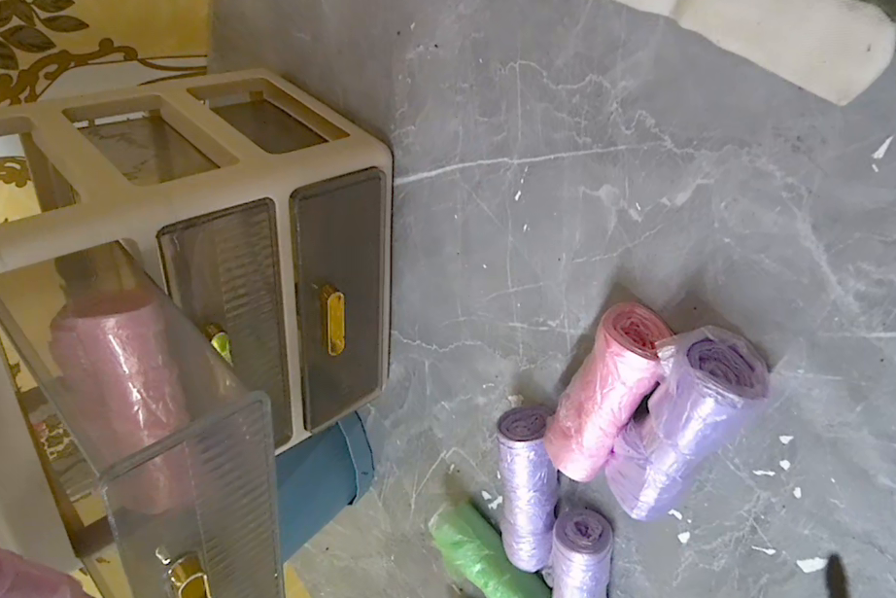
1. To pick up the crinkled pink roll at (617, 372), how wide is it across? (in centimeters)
The crinkled pink roll at (617, 372): about 3.4 cm.
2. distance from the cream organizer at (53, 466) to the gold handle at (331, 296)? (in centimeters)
~17.2 cm
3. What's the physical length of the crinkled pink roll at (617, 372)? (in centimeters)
I'd guess 9.7 cm.
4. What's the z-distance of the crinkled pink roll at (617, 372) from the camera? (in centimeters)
I'd say 31.2 cm.
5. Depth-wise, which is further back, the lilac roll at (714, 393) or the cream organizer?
The cream organizer sits farther back.
